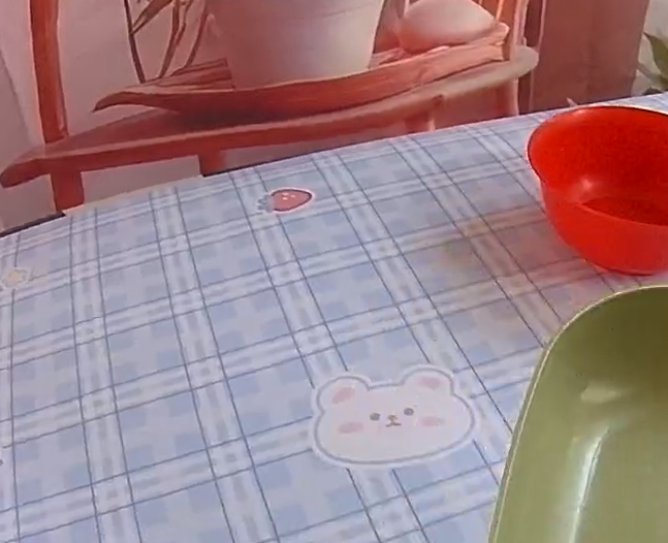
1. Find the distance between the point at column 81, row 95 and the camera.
That's 0.564 meters.
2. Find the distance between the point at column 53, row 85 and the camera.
That's 0.550 meters.
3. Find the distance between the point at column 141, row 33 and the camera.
That's 0.545 meters.
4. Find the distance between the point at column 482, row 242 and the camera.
That's 0.398 meters.
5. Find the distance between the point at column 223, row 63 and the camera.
That's 0.581 meters.
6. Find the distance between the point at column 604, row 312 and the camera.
That's 0.184 meters.
